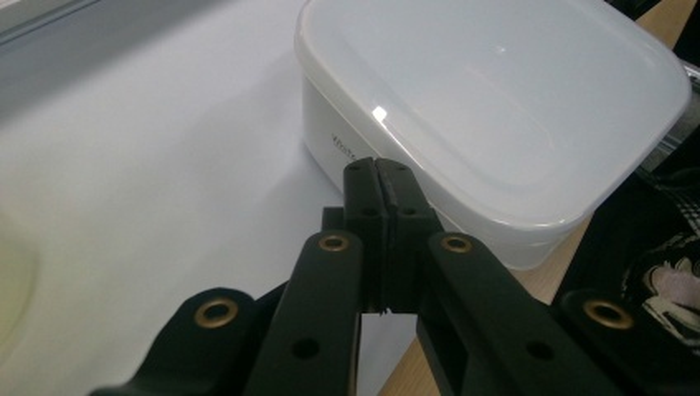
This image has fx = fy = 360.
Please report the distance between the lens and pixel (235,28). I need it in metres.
Close to 0.203 metres.
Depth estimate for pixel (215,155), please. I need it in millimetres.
About 162 millimetres.
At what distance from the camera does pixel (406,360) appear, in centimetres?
13.2 centimetres from the camera.
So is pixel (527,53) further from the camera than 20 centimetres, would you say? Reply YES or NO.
NO
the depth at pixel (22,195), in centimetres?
14.2 centimetres.
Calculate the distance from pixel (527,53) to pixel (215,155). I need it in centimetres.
Around 13.3 centimetres.
